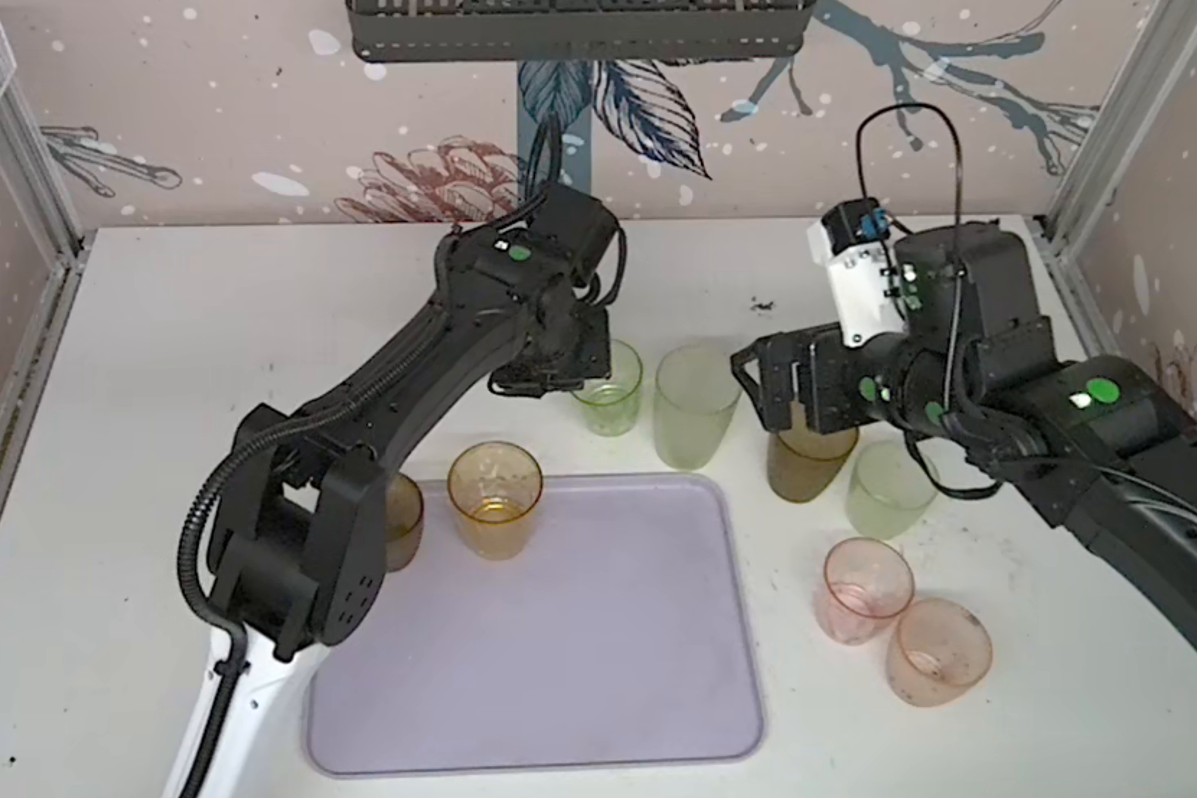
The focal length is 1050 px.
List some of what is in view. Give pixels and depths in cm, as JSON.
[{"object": "tall pale green textured glass", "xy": [691, 404], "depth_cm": 93.1}, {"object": "smooth yellow glass", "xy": [495, 485], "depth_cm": 98.1}, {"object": "lilac plastic tray", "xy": [548, 622], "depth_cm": 91.7}]
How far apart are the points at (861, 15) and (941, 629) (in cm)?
60.1
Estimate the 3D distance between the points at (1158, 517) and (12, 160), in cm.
111.0
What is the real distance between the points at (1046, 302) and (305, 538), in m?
0.922
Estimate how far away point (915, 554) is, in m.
0.969
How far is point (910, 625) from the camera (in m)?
0.849
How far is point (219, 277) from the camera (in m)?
1.212
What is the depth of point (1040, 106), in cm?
114.9
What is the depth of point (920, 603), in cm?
85.4
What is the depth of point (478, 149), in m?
1.190
